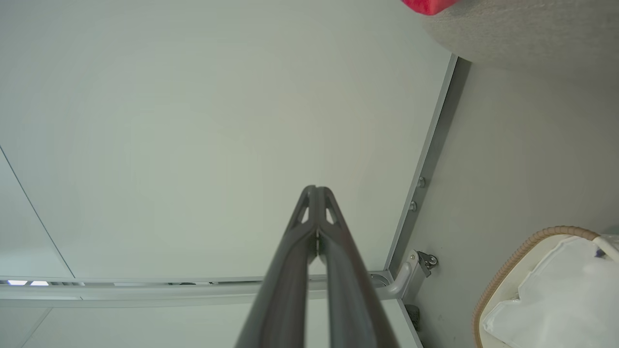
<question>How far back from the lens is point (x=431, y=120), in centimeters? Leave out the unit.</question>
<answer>65.9</answer>
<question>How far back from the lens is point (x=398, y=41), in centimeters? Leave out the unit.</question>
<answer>55.8</answer>
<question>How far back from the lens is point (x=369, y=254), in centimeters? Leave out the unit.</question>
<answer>89.0</answer>
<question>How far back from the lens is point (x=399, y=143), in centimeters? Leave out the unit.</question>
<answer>68.6</answer>
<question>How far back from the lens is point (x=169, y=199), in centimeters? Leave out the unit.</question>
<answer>68.7</answer>
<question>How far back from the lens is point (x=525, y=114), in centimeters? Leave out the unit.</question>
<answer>47.1</answer>
